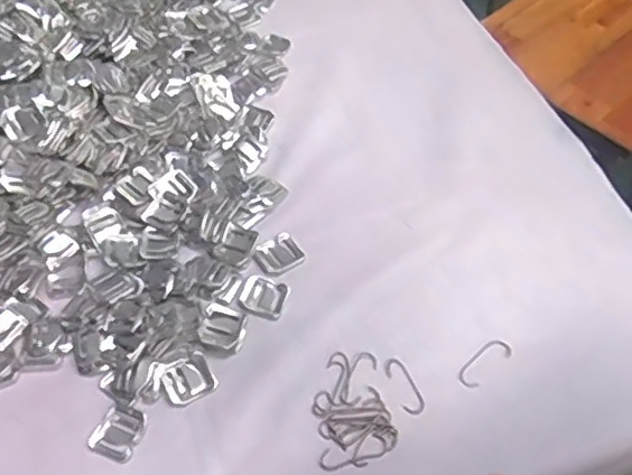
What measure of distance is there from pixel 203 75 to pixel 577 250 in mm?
372

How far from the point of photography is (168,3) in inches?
28.44

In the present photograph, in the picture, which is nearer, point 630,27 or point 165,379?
point 165,379

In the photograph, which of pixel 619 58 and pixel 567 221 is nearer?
pixel 567 221

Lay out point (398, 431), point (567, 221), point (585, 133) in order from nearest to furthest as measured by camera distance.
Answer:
1. point (398, 431)
2. point (567, 221)
3. point (585, 133)

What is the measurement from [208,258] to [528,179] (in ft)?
0.90

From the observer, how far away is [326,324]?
0.51 metres

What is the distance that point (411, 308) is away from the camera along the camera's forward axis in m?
0.51

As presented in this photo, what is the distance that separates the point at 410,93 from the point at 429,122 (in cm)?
4.1

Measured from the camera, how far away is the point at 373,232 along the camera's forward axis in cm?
56.1

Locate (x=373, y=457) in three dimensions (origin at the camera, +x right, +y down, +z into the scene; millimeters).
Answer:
(38, 147, 450)

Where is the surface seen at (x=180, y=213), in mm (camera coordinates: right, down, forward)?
(-111, -20, 556)

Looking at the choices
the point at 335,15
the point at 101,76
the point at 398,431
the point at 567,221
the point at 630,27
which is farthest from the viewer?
the point at 630,27

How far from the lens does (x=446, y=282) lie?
1.727 ft

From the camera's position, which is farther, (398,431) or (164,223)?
(164,223)

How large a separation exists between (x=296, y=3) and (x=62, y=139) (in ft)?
1.04

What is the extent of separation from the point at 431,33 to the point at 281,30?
15.7 cm

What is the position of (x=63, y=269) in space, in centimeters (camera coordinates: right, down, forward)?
(-19.8, 2.5, 52.9)

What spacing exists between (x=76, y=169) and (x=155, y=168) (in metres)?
0.06

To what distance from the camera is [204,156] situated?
23.52 inches

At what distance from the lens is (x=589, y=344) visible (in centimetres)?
50.0

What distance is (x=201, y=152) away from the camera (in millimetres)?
599

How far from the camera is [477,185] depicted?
0.58 m
